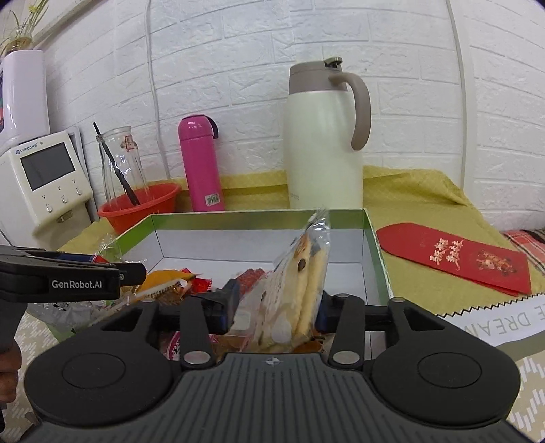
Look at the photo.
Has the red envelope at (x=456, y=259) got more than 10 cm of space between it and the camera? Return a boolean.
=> True
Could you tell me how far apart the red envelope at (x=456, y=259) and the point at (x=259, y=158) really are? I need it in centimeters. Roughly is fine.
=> 41 cm
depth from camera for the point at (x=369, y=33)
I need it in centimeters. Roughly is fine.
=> 37 cm
